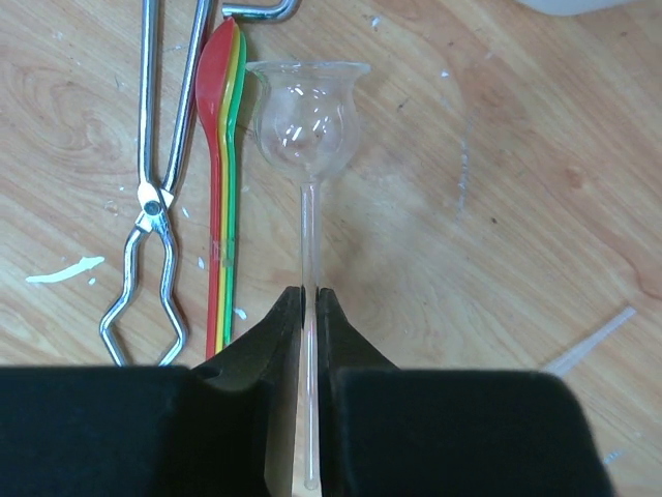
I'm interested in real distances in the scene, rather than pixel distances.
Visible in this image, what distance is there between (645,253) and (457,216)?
8.0cm

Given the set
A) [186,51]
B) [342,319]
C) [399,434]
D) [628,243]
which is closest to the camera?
[399,434]

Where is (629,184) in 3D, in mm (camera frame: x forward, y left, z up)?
(152, -115, 23)

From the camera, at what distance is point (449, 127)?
145mm

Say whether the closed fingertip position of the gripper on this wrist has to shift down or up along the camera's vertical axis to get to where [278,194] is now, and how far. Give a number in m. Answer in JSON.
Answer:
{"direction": "up", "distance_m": 0.039}

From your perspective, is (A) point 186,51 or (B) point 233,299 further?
(B) point 233,299

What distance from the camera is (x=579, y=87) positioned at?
141mm

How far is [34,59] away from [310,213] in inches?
4.26

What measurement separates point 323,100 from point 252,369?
0.09 m

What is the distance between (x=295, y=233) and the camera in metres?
0.16

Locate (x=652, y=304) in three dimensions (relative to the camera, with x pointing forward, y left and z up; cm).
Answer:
(16.9, -13.8, -2.5)

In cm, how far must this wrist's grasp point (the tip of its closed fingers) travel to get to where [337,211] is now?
3.4

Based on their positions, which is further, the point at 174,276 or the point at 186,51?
the point at 174,276

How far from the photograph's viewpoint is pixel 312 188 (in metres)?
0.15

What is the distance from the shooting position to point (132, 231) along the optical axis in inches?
6.04

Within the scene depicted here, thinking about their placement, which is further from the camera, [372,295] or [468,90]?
[372,295]

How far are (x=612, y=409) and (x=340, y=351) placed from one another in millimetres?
172

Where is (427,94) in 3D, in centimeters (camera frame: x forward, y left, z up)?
(14.1, -3.5, 5.3)

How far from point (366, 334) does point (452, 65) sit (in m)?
0.11

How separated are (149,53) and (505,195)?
13.7 centimetres

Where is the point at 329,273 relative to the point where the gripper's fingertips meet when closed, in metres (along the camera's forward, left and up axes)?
(0.013, -0.007, 0.008)

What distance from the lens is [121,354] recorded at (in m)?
0.17

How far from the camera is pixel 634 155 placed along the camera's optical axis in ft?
0.49

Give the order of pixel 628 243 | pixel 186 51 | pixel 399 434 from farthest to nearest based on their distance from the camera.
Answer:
pixel 628 243
pixel 186 51
pixel 399 434

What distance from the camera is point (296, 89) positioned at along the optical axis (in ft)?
0.42

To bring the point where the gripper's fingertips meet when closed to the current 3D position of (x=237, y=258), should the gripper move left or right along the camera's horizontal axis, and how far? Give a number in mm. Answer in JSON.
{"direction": "left", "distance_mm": 29}

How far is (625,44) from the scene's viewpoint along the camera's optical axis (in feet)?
0.45
